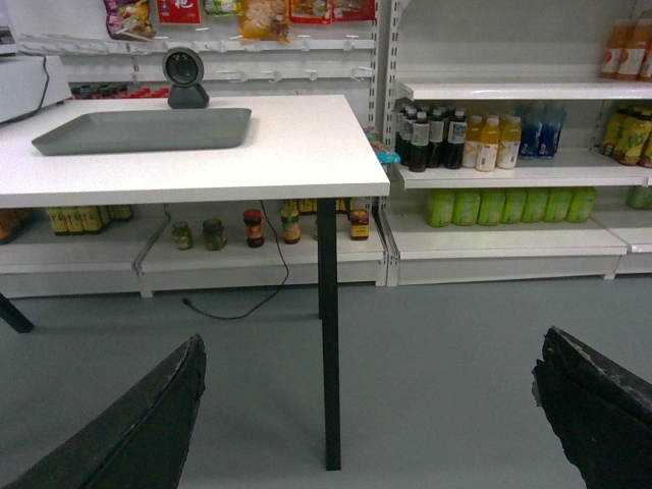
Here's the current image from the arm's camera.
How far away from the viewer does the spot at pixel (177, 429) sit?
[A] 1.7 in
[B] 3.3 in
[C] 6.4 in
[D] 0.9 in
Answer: B
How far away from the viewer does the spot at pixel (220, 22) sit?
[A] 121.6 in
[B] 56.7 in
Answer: B
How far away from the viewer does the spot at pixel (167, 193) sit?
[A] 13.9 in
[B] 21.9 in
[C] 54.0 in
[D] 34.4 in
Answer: B
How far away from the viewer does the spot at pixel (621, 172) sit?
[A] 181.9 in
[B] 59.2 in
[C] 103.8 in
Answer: B
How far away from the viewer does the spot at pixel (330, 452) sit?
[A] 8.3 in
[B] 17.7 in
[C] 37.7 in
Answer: C
